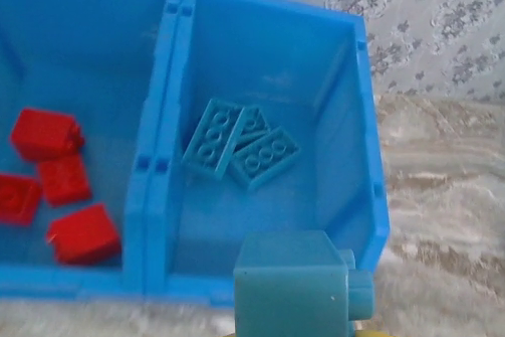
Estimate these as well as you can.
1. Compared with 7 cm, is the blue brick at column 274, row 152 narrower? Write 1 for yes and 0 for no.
1
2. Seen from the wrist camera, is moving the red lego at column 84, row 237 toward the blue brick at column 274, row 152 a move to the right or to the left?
Right.
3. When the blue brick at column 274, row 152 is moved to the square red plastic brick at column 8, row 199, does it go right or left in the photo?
Left.
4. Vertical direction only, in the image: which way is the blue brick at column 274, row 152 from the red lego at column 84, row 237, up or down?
Up.
